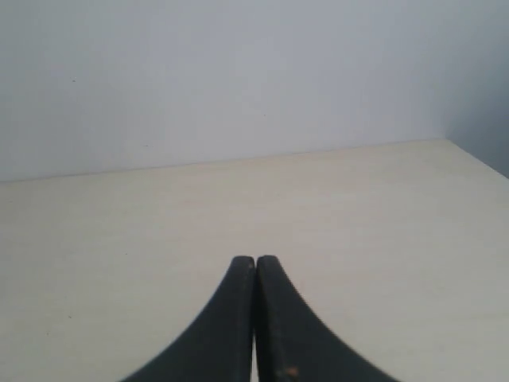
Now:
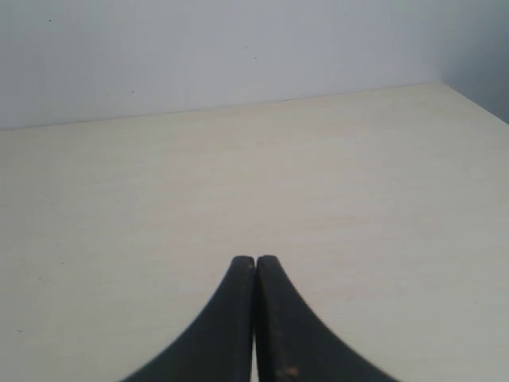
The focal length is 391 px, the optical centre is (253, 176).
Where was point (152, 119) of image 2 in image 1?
[162, 172]
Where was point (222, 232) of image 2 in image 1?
hidden
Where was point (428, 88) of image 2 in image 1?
[430, 144]
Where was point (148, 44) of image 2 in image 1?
[162, 102]
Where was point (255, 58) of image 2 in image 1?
[263, 115]
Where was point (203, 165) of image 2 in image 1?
[211, 218]
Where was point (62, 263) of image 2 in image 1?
[69, 319]
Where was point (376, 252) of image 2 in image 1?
[384, 313]
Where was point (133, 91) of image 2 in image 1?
[145, 145]
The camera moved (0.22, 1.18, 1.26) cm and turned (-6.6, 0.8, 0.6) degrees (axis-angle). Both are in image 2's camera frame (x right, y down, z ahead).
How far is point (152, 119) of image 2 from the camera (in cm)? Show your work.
In image 1: (162, 172)
Lens distortion: small
With the camera's turn undone = (162, 172) rotated by (6.6, -0.8, -0.6) degrees = (155, 128)
Parallax in y = 128 − 119 = 9 px, too small to triangulate
Depth by eye ≈ 66.1 cm
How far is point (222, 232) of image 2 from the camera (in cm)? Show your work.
In image 1: hidden, so can't triangulate
Depth by eye ≈ 41.0 cm
